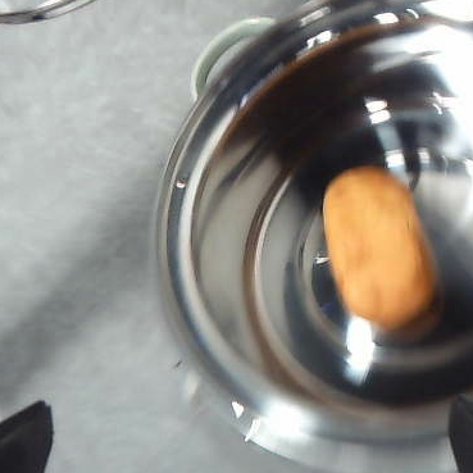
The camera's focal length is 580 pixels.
**Check whether the width of the potato at pixel (380,245) is under 5 in. Write 1 for yes and 0 for no.**
1

**Need to know how long the potato at pixel (380,245) is before moving on. Use inches. Answer in a sentence.**
I make the potato at pixel (380,245) about 3.7 in.

**What is the depth value of the potato at pixel (380,245)? Use inches. Tell me briefly.**
11.6 in, roughly.

